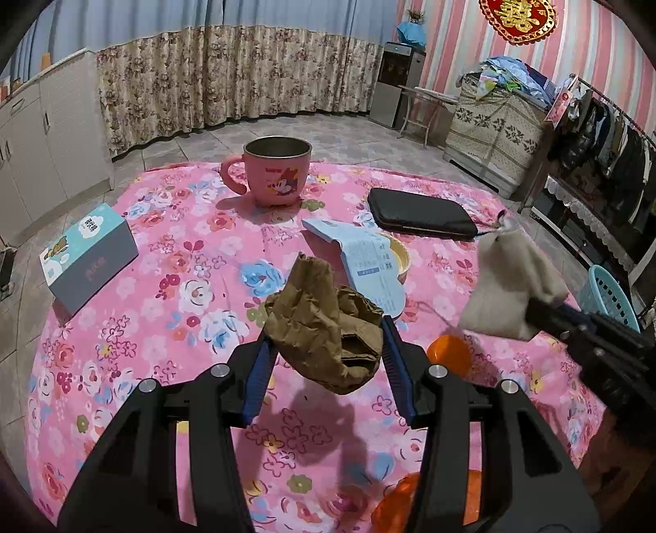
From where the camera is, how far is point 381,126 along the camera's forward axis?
97.29 inches

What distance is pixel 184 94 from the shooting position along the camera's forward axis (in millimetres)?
1431

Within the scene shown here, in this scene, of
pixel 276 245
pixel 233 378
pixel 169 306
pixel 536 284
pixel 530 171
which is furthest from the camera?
pixel 530 171

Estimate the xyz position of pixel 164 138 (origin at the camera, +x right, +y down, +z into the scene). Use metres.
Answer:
(-1.390, -1.047, 1.646)

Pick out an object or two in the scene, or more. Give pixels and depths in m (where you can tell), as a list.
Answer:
- blue box [88,254]
- printed leaflet [369,263]: 0.215 m
- black case [418,213]: 0.307 m
- pouch [509,283]: 0.142 m
- pink mug [277,172]: 0.253 m
- turquoise basket [611,295]

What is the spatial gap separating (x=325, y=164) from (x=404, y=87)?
7.979 ft

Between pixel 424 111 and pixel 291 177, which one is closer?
pixel 291 177

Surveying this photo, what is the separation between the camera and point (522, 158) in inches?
56.33

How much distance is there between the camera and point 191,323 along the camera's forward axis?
0.177 metres

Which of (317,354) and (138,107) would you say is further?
(138,107)

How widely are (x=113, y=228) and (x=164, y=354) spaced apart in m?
0.129

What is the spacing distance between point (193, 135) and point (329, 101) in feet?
4.770

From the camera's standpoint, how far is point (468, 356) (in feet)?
0.573

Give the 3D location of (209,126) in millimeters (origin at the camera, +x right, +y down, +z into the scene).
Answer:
(-1051, -1197, 1856)

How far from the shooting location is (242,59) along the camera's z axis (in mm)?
1532

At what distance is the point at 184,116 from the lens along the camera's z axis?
156.7 cm

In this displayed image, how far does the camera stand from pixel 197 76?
138.8 centimetres

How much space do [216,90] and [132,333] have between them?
2171 millimetres
